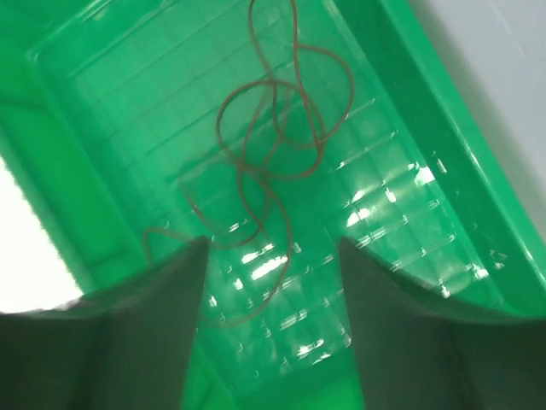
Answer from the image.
For the surface at (208, 46) versus the surface at (413, 289), closer to the camera is the surface at (413, 289).
In camera coordinates, the surface at (505, 119) has a depth of 0.24 meters.
Looking through the camera, the surface at (44, 140) is about 0.24 meters away.
The camera is separated from the surface at (342, 235) by 0.26 meters.
From the look of it, the surface at (510, 267) is 0.22 meters from the camera.
From the look of it, the surface at (250, 322) is 0.27 meters from the camera.
